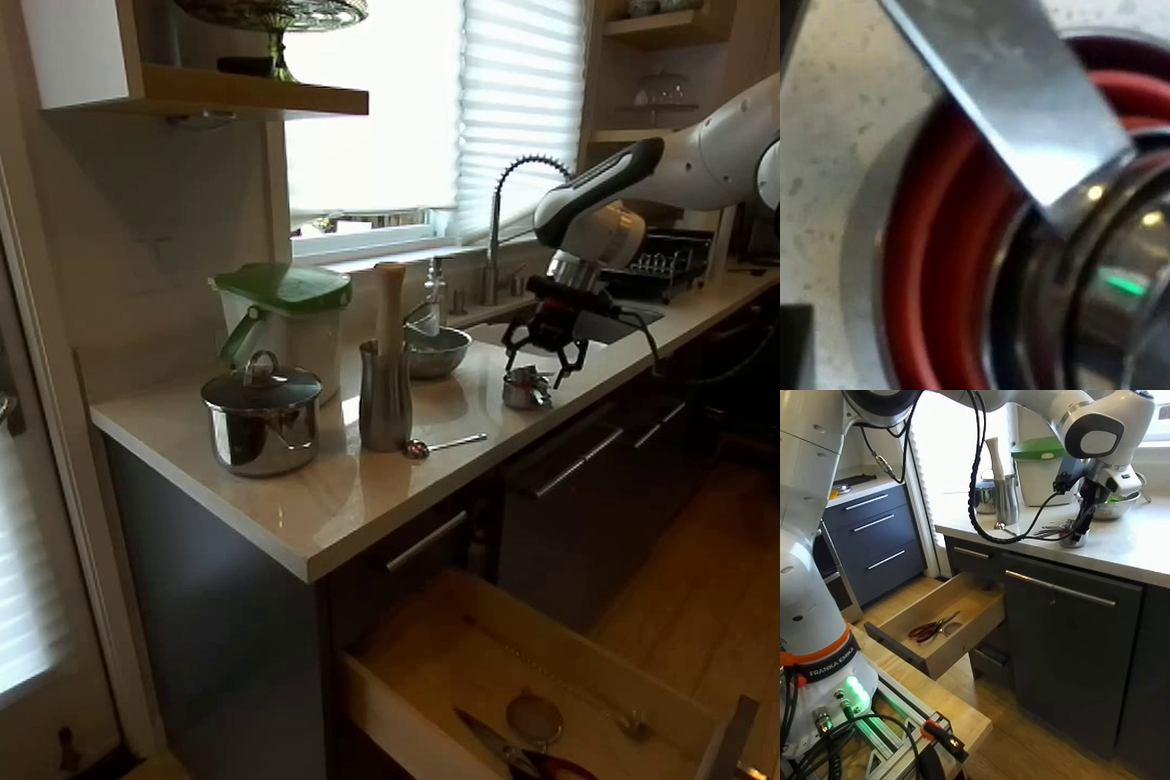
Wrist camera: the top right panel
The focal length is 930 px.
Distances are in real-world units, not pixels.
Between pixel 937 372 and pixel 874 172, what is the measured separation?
5.7cm

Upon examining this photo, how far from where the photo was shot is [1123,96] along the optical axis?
0.157 meters

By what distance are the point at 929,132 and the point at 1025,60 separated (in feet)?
0.065

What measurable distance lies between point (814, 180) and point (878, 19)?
36mm

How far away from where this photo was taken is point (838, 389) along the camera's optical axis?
7.43 inches

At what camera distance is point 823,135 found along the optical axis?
19.0 centimetres

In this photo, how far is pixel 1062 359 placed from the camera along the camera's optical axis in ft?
0.446

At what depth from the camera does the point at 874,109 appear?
19.3cm

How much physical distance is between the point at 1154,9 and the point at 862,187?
0.078 metres

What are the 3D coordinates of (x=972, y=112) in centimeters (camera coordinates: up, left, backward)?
(1.2, 0.1, -13.6)

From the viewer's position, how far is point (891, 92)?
195mm

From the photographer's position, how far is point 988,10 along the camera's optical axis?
0.137m

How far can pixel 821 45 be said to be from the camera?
191 millimetres

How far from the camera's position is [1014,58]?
0.452 feet

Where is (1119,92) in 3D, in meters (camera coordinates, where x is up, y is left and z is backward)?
(0.017, -0.023, -0.157)

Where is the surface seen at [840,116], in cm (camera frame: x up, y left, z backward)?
(1.6, 2.8, -19.1)
